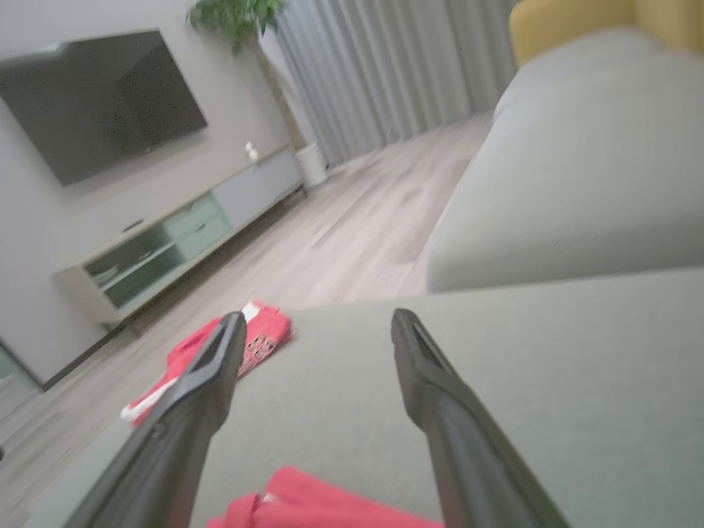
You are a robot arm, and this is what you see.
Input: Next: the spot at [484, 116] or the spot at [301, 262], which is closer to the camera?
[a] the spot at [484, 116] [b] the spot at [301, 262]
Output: [b] the spot at [301, 262]
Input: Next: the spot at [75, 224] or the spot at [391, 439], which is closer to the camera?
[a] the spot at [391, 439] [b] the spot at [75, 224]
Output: [a] the spot at [391, 439]
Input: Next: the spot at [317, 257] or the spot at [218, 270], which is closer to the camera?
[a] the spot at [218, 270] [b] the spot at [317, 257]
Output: [b] the spot at [317, 257]
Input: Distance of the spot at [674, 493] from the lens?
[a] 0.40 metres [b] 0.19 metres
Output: [b] 0.19 metres
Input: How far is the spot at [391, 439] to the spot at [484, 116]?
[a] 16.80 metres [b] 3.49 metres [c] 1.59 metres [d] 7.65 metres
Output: [b] 3.49 metres
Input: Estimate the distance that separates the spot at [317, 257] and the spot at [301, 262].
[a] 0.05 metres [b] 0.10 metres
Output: [b] 0.10 metres
